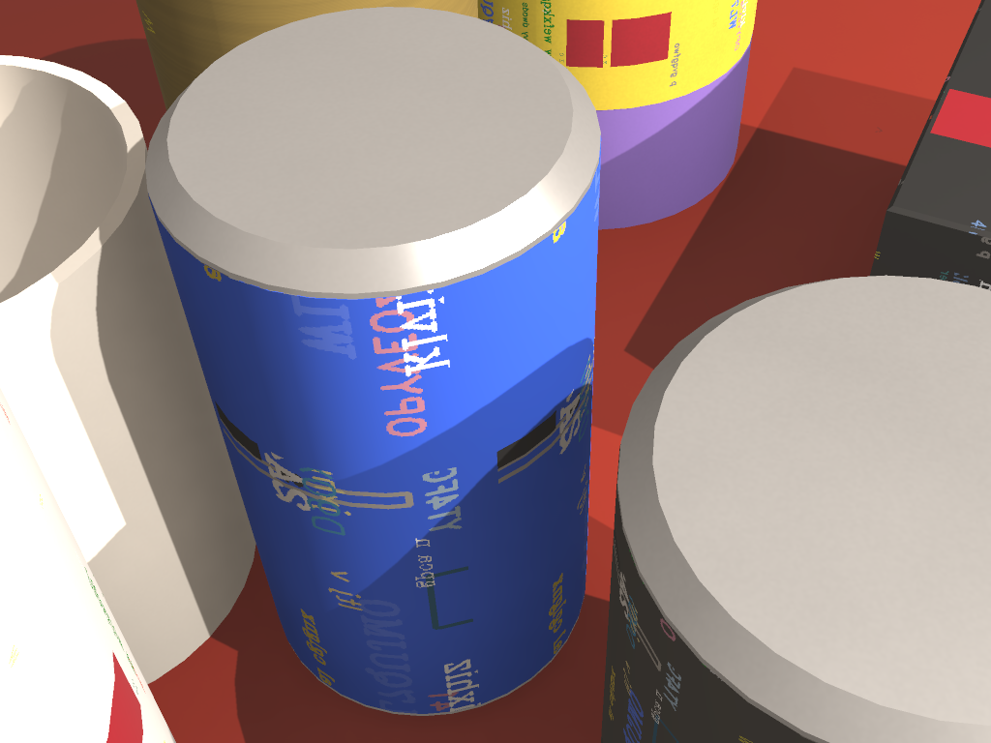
Of pixel column 163, row 459 and the can at column 397, row 338, the lower depth value goes to the can at column 397, row 338.
The picture puts pixel column 844, row 48 at a depth of 39.9 cm.
The picture puts pixel column 194, row 25 at a depth of 24.3 cm.
From the lens, pixel column 698, row 447 is about 14.8 cm away.
Between pixel column 76, row 289 and pixel column 975, row 424, the greater distance from the camera belongs to pixel column 76, row 289.
The actual distance between pixel column 163, row 459 and the can at column 397, row 338 is close to 7.7 cm.
A string stretched from pixel column 490, row 77 to pixel column 698, row 447 would measure 6.7 cm.
The picture puts pixel column 490, row 77 at a depth of 18.1 cm.
